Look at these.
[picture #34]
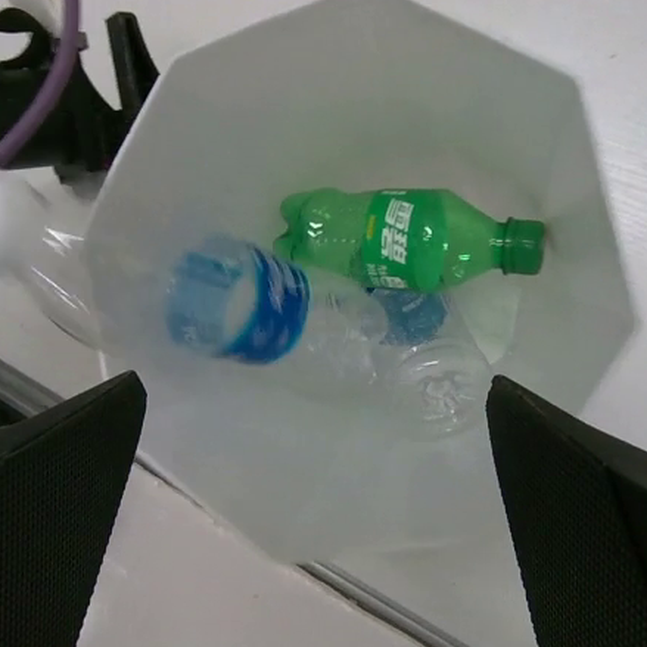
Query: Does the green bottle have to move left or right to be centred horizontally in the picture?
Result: left
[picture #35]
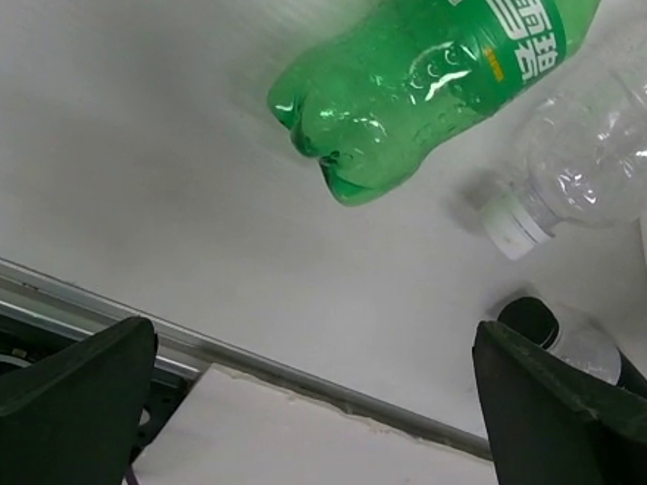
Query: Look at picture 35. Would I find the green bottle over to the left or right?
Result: right
